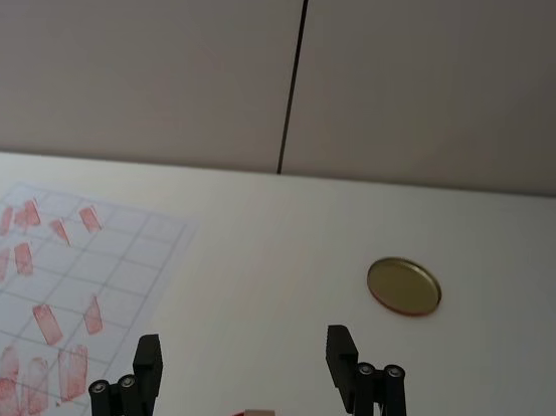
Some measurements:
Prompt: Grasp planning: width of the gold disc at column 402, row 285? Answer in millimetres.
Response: 70

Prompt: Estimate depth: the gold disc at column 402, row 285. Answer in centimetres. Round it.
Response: 37

